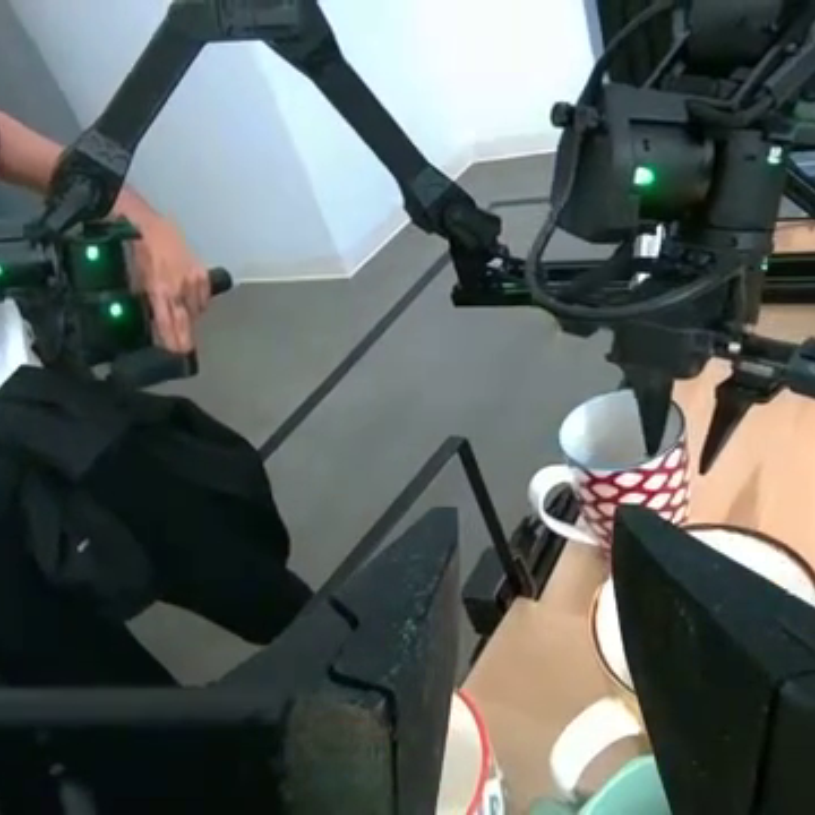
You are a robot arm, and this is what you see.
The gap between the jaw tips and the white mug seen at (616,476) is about 14.1 inches.
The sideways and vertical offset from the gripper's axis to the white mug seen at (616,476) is 3.1 inches right and 5.7 inches down.
